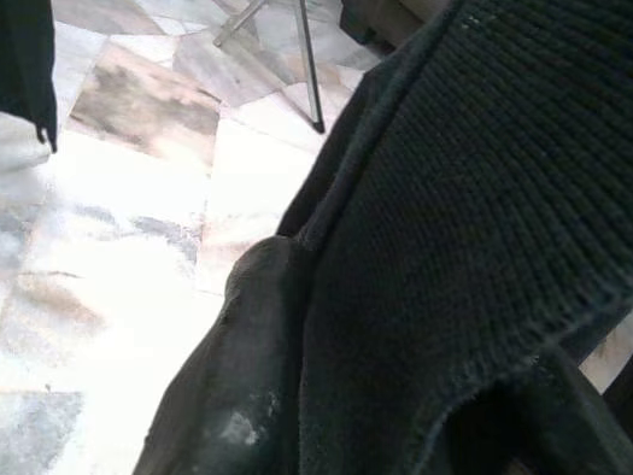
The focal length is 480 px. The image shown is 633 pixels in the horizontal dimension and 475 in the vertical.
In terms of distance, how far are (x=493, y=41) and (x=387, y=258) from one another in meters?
0.033

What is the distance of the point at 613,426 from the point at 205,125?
1138 millimetres

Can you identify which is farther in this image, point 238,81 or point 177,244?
point 238,81

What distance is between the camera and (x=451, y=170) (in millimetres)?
63

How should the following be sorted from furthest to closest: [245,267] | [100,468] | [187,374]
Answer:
[100,468] → [245,267] → [187,374]

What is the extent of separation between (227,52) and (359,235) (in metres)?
1.405

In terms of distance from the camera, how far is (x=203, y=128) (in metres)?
1.114

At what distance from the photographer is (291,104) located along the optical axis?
1.294 meters

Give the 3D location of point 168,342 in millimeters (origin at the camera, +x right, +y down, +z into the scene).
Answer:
(-235, 169, 771)

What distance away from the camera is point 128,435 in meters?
0.667

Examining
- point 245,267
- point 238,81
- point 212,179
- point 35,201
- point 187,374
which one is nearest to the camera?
point 187,374

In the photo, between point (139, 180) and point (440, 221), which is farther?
point (139, 180)

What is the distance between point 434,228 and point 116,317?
0.789 m

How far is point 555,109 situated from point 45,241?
0.888m

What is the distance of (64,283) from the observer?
0.772 metres

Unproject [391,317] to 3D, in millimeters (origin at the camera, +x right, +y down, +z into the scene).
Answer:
(10, 11, 67)

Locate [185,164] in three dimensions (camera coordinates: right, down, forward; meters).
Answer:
(-0.273, -0.150, 1.021)

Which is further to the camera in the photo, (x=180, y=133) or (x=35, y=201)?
(x=180, y=133)

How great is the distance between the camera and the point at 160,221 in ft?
2.990

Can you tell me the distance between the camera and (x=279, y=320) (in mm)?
63

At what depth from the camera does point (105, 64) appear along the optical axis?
1.154 meters

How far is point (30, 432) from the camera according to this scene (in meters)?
0.629
